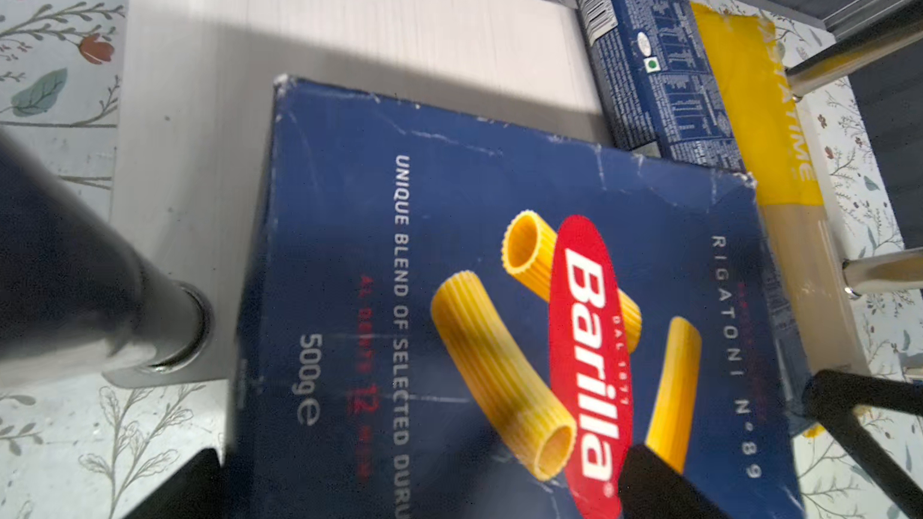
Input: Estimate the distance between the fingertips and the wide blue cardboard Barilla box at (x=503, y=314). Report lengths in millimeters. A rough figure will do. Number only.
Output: 40
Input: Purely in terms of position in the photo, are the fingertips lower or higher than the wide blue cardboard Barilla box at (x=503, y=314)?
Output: lower
